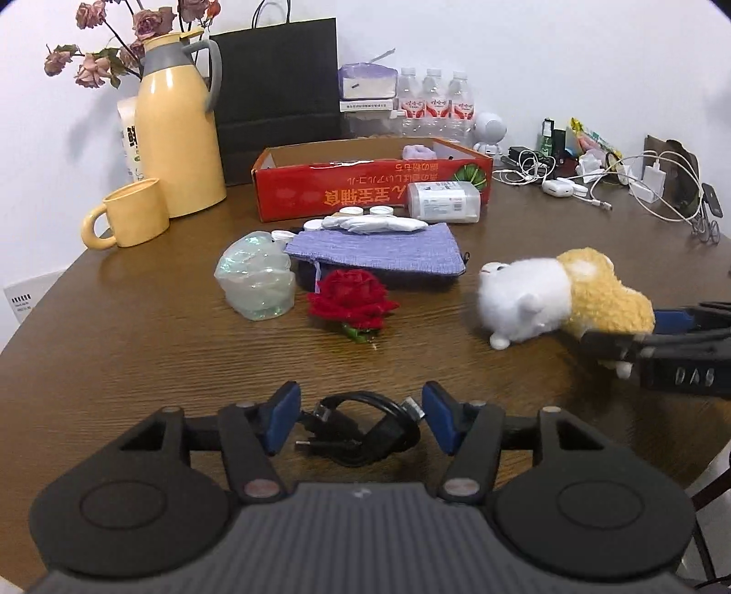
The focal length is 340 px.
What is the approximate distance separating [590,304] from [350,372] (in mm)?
163

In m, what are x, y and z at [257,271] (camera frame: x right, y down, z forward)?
(-0.075, -0.024, 0.232)

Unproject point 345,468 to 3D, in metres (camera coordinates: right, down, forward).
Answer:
(-0.009, 0.078, 0.151)

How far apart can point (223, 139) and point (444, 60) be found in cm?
52.2

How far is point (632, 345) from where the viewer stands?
0.141m

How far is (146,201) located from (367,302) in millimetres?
371

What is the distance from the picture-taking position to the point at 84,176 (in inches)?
23.84

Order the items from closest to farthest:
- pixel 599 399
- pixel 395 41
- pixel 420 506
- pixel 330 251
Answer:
pixel 420 506
pixel 599 399
pixel 330 251
pixel 395 41

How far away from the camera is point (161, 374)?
0.679ft

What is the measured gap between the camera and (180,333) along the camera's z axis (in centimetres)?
24.4

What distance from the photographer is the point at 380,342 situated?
0.759 ft

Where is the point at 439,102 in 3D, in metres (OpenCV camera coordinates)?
(0.168, -0.451, 0.651)

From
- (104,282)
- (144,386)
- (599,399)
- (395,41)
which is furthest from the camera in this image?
(395,41)

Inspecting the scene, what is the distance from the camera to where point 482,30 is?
1.922ft

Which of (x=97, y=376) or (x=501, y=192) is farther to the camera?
(x=501, y=192)

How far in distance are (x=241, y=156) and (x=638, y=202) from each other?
0.856 metres

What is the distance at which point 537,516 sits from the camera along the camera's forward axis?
0.155ft

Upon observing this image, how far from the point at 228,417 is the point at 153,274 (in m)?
0.314

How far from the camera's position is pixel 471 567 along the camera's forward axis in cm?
3.9

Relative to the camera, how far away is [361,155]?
22.90 inches

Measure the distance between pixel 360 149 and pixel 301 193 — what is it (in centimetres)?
24.6

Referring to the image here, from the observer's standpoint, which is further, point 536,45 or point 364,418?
point 536,45

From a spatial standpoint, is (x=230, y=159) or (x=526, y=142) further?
(x=526, y=142)
